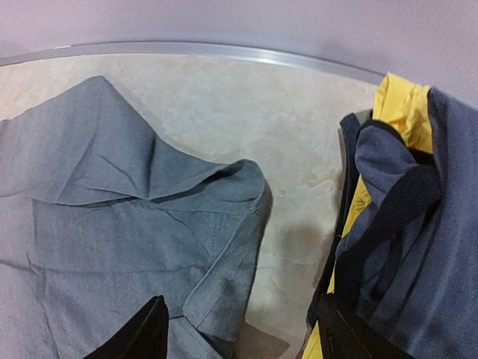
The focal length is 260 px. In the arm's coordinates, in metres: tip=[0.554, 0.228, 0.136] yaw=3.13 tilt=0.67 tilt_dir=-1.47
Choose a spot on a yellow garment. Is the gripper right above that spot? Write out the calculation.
Yellow garment: at (400, 102)
Going straight down, the gripper lands at: (254, 274)
Gap right in the image: about 0.099 m
Gap up in the image: about 0.103 m
Image right, in the arm's axes = (cos(yaw), sin(yaw)) = (cos(3.13), sin(3.13)) = (-1.000, 0.012)
Image up, in the arm's axes = (-sin(yaw), cos(yaw)) = (-0.012, -1.000)
Move = gap right * image right + gap up * image up = 0.099 * (-1.000, 0.012) + 0.103 * (-0.012, -1.000) = (-0.100, -0.102) m
Goal = tip + move = (0.554, 0.228) + (-0.100, -0.102) = (0.454, 0.126) m
Length of the move = sqrt((-0.100)^2 + (-0.102)^2) = 0.143 m
Lined up (within 0.02 m)? 0.143 >= 0.02, so no
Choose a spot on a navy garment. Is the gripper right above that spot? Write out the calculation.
Navy garment: at (116, 220)
Going straight down, the gripper lands at: (254, 274)
Gap right in the image: about -0.134 m
Gap up in the image: about 0.045 m
Image right, in the arm's axes = (cos(yaw), sin(yaw)) = (cos(3.13), sin(3.13)) = (-1.000, 0.012)
Image up, in the arm's axes = (-sin(yaw), cos(yaw)) = (-0.012, -1.000)
Move = gap right * image right + gap up * image up = -0.134 * (-1.000, 0.012) + 0.045 * (-0.012, -1.000) = (0.133, -0.047) m
Goal = tip + move = (0.554, 0.228) + (0.133, -0.047) = (0.687, 0.181) m
Length of the move = sqrt(0.133^2 + (-0.047)^2) = 0.141 m
Lined up (within 0.02 m)? 0.141 >= 0.02, so no
